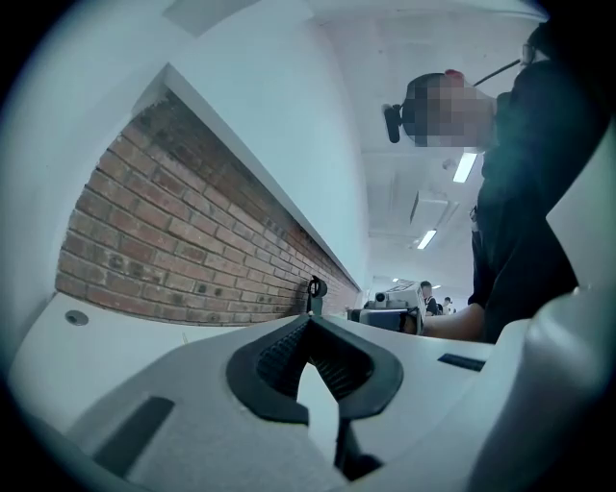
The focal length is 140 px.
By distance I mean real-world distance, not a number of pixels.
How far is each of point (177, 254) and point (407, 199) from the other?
340.7 cm

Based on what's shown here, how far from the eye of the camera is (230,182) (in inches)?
21.50

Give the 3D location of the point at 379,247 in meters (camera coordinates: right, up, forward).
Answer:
(2.410, -0.134, 4.587)

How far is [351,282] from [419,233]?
2.022 metres

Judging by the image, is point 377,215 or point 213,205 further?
point 377,215

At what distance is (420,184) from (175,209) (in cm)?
314.3

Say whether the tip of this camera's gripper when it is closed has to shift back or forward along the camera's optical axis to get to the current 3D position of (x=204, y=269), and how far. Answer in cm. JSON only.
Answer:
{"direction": "forward", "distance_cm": 38.5}

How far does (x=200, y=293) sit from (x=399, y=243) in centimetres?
472.8

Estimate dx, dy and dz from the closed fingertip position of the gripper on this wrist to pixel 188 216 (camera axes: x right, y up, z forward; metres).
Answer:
(-0.428, 0.148, 0.312)

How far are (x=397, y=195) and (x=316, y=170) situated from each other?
2487mm

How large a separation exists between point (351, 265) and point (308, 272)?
1.201 meters

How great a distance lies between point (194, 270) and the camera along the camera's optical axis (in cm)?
46.1

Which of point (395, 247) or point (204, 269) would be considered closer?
point (204, 269)

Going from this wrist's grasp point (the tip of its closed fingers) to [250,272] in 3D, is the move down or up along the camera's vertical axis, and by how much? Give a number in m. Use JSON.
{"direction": "down", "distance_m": 0.095}

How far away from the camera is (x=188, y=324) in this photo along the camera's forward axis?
0.429 m

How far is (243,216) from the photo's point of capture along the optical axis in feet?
2.070

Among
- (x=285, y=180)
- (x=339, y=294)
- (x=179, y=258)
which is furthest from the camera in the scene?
(x=339, y=294)

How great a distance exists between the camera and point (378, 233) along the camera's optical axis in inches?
150.95

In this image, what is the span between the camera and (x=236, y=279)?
63.4 cm

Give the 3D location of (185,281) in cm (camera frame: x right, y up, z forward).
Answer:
(-44.5, -13.7, 42.8)

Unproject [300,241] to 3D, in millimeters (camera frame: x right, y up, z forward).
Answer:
(-54, 14, 1095)

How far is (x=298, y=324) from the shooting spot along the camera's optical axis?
0.307 ft

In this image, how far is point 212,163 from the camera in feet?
1.505

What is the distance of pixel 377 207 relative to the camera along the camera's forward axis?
310.9 cm

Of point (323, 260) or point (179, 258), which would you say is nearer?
point (179, 258)

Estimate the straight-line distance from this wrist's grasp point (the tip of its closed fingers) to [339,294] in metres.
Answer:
2.448

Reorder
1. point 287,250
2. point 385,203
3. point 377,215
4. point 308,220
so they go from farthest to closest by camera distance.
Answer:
point 377,215
point 385,203
point 287,250
point 308,220
